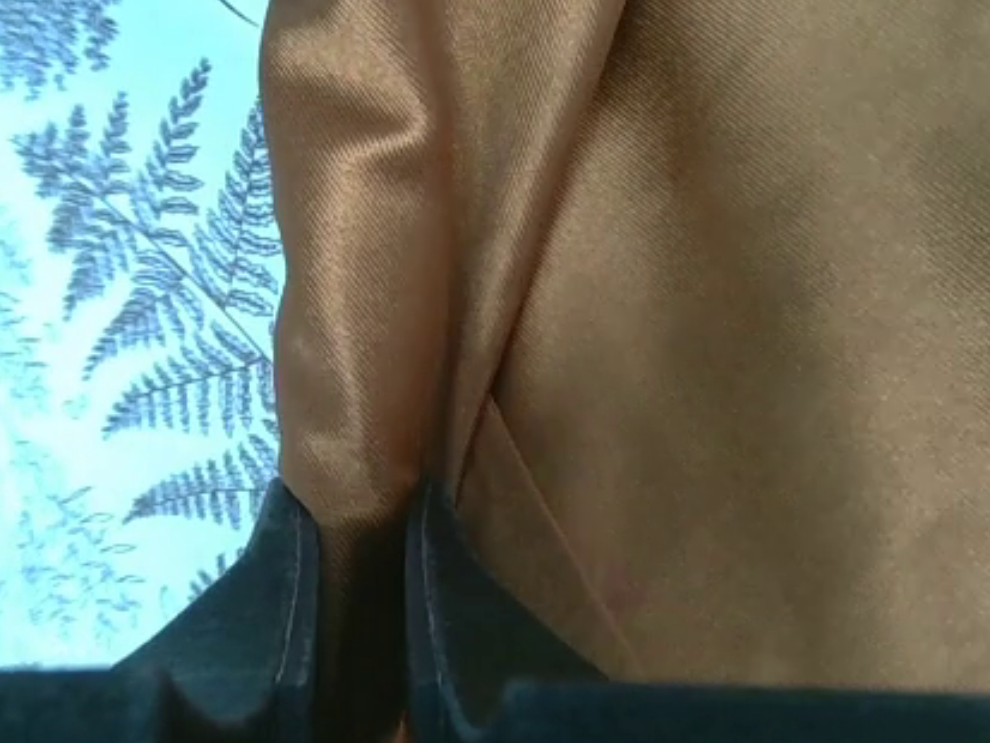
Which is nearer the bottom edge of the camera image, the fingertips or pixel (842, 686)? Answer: Pixel (842, 686)
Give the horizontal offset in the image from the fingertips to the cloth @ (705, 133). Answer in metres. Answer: 0.045 to the right
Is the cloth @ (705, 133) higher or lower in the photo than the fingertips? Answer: Higher
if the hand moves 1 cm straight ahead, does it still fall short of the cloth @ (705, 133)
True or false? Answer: True
